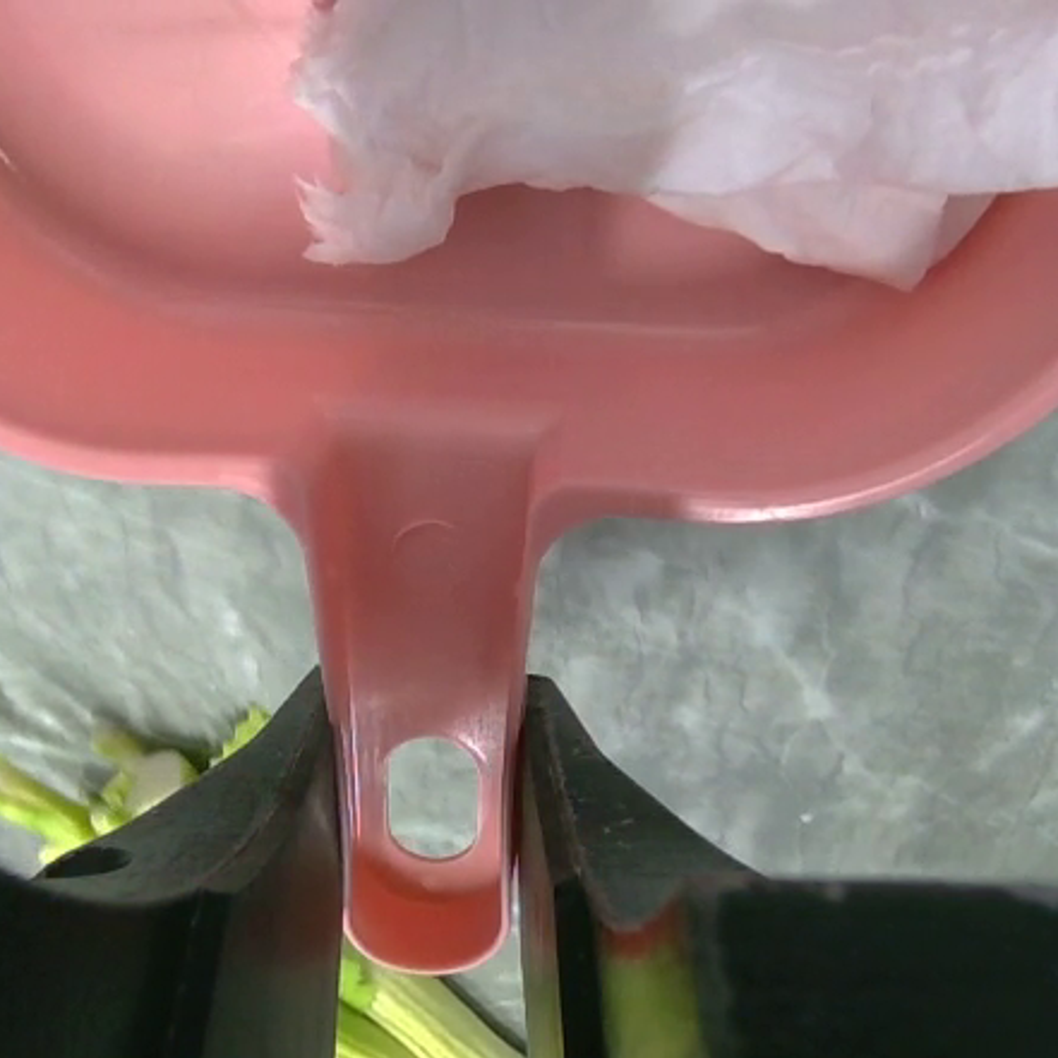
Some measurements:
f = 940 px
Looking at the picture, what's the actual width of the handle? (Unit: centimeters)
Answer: 2.5
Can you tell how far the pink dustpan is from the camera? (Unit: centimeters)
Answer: 11.7
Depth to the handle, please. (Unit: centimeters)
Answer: 11.1
